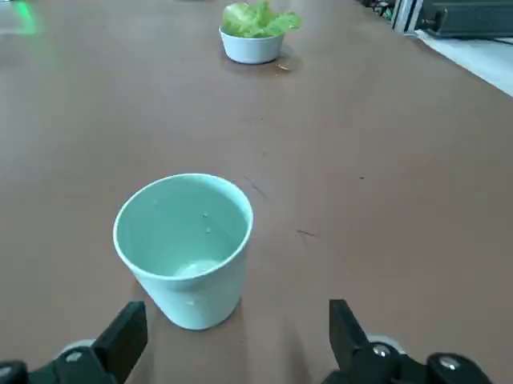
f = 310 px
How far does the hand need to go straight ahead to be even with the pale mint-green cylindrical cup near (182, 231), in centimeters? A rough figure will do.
7 centimeters
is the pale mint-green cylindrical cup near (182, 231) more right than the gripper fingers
No
